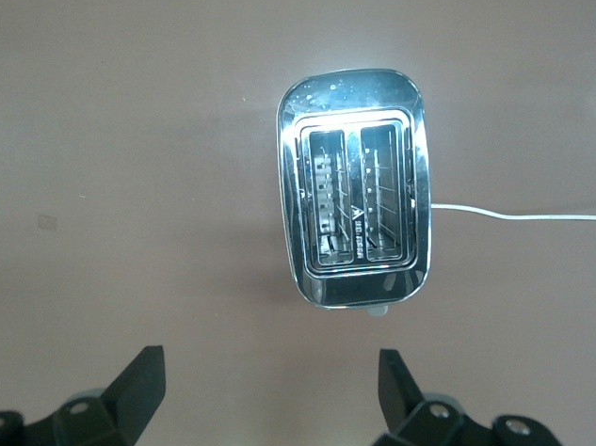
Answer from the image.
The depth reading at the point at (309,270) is 39.2 cm.
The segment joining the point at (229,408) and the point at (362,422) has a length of 22.9 cm.
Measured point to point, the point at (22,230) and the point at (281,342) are 45.0 cm apart.
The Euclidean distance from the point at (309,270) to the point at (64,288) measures 44.1 cm.
